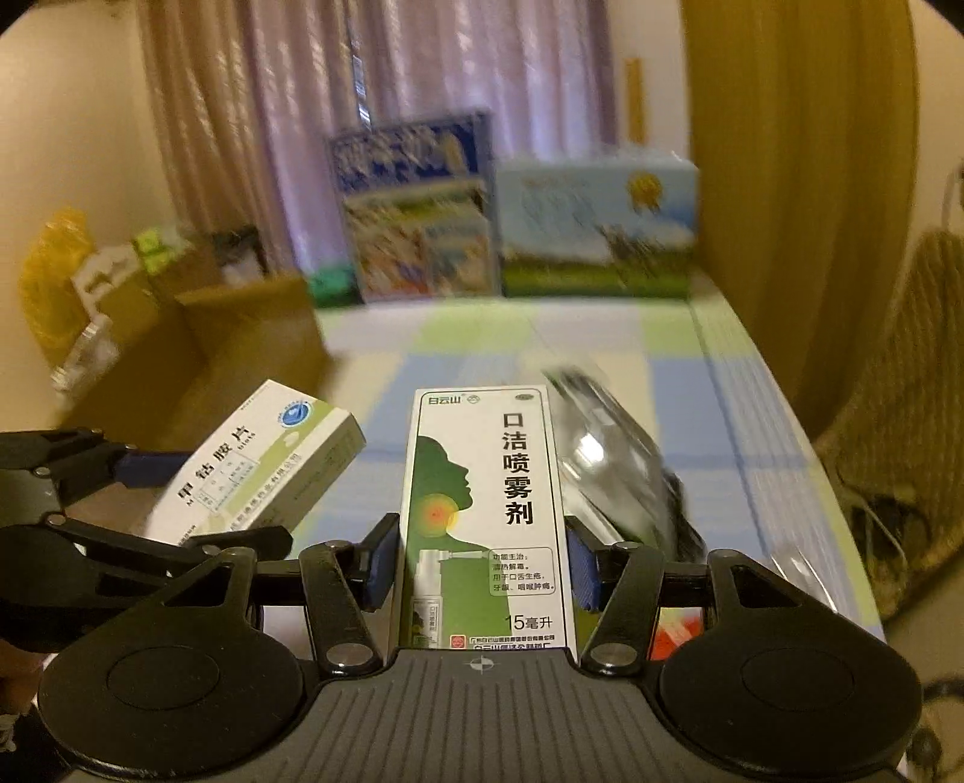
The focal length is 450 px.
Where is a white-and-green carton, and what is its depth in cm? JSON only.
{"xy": [483, 558], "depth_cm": 12.5}
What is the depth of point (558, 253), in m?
0.581
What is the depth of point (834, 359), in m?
0.726
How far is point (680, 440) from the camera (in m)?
0.385
